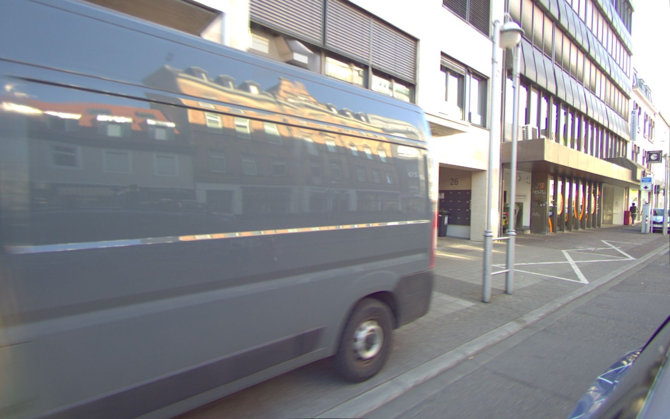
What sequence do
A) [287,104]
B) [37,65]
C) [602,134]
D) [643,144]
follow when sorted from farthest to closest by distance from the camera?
[643,144]
[602,134]
[287,104]
[37,65]

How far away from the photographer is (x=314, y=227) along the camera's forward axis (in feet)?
7.94

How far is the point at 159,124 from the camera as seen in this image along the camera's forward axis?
1.80 m

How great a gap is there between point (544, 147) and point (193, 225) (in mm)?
13431

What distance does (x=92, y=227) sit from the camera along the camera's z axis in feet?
5.19

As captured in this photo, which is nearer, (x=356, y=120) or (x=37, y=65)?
(x=37, y=65)

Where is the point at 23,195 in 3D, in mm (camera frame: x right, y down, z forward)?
(-1254, -41, 1417)

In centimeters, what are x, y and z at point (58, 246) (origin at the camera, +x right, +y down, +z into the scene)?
(-115, 17, 147)

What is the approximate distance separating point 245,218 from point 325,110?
98 cm

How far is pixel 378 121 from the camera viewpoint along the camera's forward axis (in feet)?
9.53

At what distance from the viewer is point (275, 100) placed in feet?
7.36

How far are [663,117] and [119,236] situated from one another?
175 feet

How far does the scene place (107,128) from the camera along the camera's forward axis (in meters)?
1.62

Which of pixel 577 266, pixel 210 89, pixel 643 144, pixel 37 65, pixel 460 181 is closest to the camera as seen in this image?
pixel 37 65

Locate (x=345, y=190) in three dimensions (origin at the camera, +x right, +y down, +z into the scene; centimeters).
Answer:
(11, -11, 264)

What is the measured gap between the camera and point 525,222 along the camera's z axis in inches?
689

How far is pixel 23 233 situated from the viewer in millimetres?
1420

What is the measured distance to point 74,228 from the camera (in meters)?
1.53

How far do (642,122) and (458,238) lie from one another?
98.9ft

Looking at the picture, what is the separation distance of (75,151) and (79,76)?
320mm

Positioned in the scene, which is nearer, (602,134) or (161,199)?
(161,199)

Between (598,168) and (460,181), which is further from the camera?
(598,168)

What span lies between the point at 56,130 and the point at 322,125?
1.52 m
